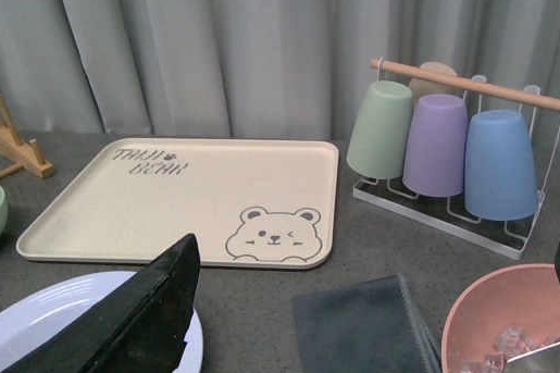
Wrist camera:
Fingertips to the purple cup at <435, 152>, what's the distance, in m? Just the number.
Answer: 0.403
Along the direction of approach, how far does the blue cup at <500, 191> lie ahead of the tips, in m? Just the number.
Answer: 0.296
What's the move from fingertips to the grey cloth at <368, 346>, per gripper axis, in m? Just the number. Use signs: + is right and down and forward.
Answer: (+0.023, +0.287, +0.176)
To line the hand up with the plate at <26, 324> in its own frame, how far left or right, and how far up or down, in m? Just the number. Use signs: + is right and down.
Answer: (-0.297, +0.277)
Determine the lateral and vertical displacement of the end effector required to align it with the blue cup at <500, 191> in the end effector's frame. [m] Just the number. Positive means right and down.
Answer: (+0.168, +0.199)
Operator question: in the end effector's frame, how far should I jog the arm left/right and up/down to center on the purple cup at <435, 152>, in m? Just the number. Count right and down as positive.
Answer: (+0.106, +0.180)
